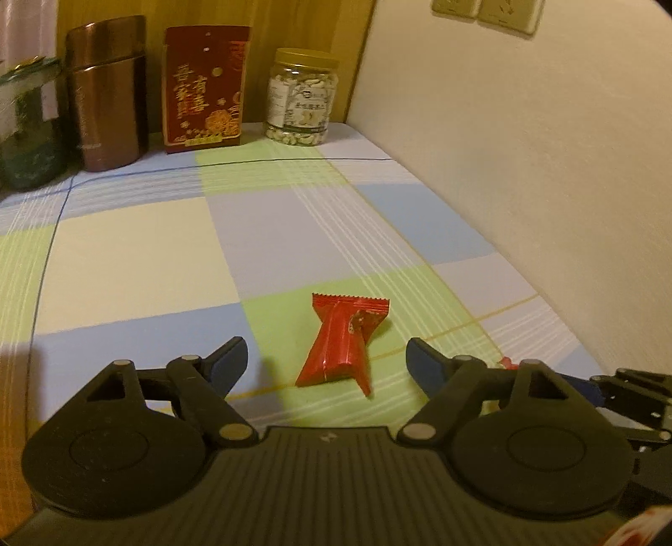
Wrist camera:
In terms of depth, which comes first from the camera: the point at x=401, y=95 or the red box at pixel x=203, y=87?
The red box at pixel x=203, y=87.
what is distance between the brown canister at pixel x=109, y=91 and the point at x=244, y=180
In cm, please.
21.2 cm.
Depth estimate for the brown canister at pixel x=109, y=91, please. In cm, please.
26.2 cm.
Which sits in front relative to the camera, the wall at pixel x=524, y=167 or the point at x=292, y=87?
The wall at pixel x=524, y=167.
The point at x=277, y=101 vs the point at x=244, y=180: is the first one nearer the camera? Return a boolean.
False
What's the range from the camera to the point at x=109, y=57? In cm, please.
23.4 cm.
